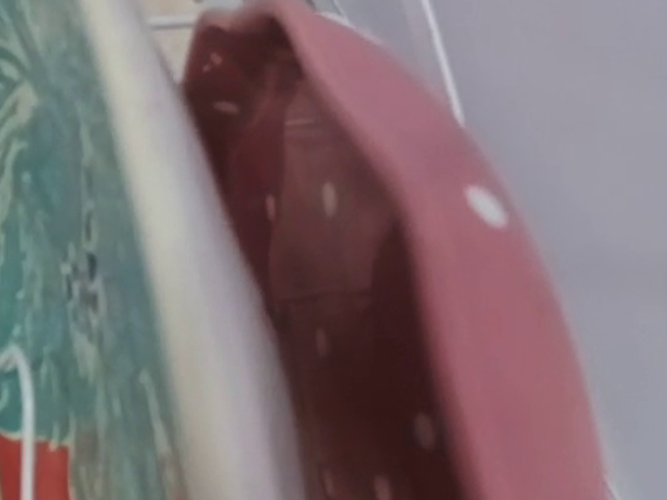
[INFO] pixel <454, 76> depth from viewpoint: 0.342 m
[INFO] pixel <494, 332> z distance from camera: 0.096 m
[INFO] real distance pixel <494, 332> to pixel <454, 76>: 0.261 m
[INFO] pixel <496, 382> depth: 0.094 m
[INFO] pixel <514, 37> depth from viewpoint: 0.303 m
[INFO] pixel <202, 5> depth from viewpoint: 0.324 m
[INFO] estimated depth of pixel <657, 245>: 0.277 m
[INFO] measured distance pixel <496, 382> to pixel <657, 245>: 0.205 m
